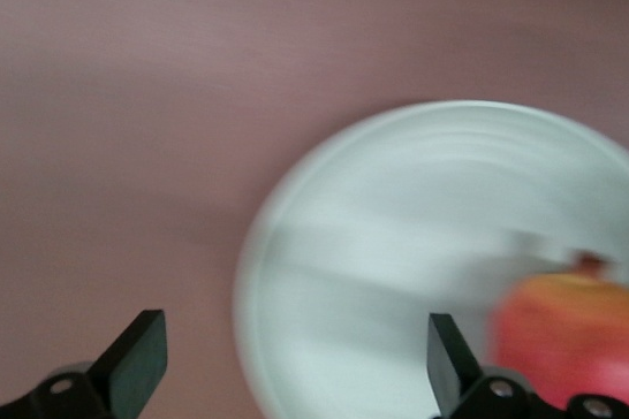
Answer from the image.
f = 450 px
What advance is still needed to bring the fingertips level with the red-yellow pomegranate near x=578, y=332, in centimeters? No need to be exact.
2 centimeters more.
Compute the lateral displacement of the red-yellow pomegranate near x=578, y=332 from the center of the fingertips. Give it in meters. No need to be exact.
Just about 0.12 meters to the right.
